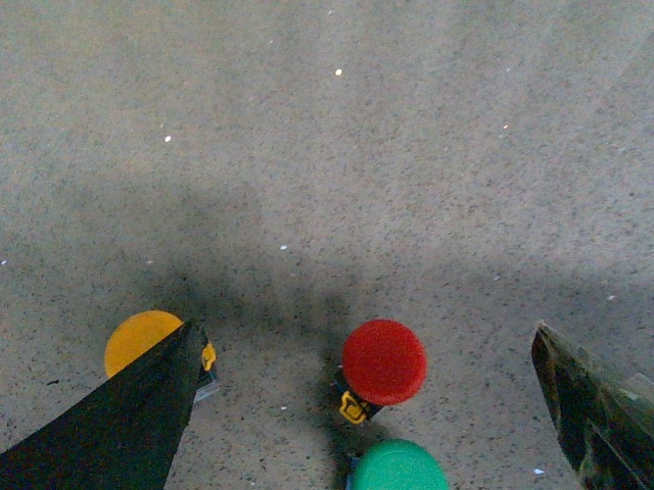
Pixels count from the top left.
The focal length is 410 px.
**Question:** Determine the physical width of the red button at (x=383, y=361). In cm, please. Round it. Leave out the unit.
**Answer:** 4

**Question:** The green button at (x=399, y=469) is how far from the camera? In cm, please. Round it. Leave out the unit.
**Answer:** 15

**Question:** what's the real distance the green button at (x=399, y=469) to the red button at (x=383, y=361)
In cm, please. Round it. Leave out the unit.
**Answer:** 4

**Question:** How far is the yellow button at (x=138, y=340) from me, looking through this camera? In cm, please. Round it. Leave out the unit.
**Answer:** 18

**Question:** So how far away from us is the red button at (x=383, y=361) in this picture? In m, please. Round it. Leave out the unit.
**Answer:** 0.17

